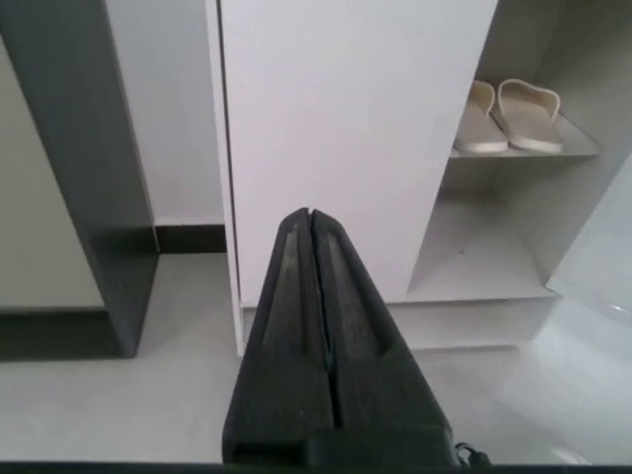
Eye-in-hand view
Need depth of the point at (174,190) from the camera. Measure in inches.
about 30.7 inches
Along the viewing direction, how far away is the point at (170,23), in inches?
about 23.6 inches
distance from camera to the point at (346,182), in inches?
about 19.3 inches
